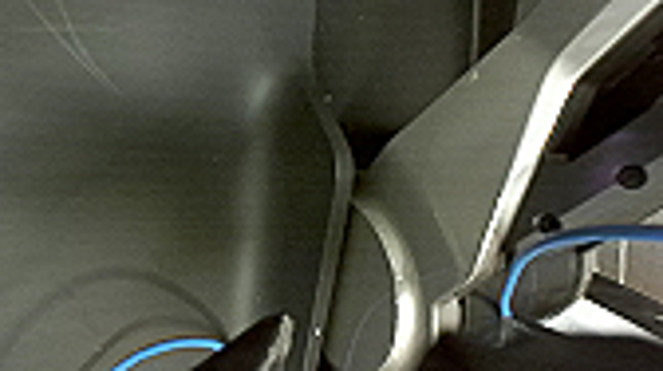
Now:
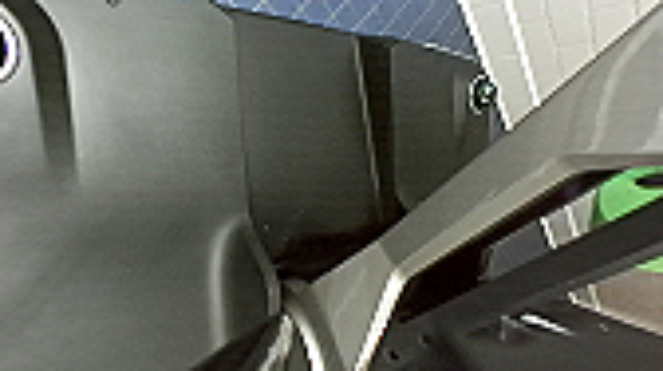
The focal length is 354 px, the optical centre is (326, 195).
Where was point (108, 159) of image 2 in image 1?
out of view
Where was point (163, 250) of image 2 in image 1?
[175, 75]
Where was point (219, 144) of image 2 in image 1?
out of view
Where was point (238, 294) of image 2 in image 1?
[284, 173]
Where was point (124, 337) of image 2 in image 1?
[98, 203]
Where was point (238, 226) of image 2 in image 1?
[296, 69]
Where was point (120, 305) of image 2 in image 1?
[94, 149]
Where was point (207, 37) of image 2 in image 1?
out of view
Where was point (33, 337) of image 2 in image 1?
out of view
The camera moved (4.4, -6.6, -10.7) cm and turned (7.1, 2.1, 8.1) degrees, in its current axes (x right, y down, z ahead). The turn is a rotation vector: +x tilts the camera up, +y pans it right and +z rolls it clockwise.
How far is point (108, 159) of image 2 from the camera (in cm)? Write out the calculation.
Same point in image 1: out of view, so can't triangulate
Depth ≈ 24.8 cm
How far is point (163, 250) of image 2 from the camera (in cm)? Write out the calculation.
Same point in image 1: (175, 75)
Lens distortion: small
Corrected for the turn = (175, 75) rotated by (-7.1, -2.1, -8.1) degrees = (152, 143)
Parallax in y = 143 - 250 = -107 px
Pixels from centre = 143 - 195 = -52 px
Depth = (focal length × move down - pixels from centre × move ahead) / parallax = (354 × (-6.6) - (-52) × (-10.7)) / (-107) = (-2336.4 - 556.4) / (-107) = -2892.8 / (-107) = 27.0 cm
